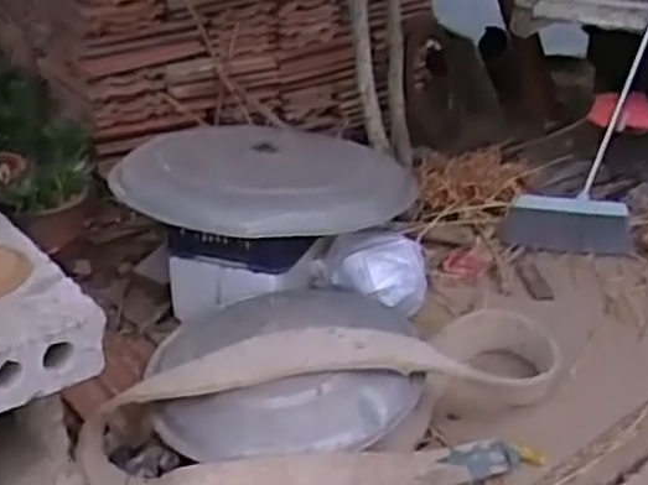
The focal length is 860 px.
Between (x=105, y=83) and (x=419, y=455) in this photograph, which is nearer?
(x=419, y=455)

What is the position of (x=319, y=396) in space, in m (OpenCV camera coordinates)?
(-0.008, 0.242, 1.345)

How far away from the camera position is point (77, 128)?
2.272 metres

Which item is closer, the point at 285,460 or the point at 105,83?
the point at 285,460

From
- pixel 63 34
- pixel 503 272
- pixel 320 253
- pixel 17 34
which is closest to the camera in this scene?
pixel 320 253

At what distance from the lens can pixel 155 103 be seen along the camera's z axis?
234.7cm

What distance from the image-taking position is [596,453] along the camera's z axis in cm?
141.3

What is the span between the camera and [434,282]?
2.019 m

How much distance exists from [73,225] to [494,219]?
3.524 feet

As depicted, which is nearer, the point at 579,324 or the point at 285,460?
the point at 285,460

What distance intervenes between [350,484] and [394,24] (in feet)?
5.759

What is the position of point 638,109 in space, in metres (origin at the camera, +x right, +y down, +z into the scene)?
(0.819, -0.347, 2.261)

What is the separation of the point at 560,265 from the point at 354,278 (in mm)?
647

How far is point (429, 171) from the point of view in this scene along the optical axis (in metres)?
2.339

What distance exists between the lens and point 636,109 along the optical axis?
2267 mm

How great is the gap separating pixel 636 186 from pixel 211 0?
4.153 feet

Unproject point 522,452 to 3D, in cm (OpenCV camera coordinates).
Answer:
(31.3, 33.2, 136.6)

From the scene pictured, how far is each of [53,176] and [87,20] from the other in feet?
1.402

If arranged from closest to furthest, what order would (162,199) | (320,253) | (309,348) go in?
(309,348) → (162,199) → (320,253)

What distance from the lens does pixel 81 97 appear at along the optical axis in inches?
89.56

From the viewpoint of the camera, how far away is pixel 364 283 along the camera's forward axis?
171.8cm

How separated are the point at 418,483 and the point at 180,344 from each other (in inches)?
18.83

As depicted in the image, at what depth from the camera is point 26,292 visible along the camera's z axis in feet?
3.300
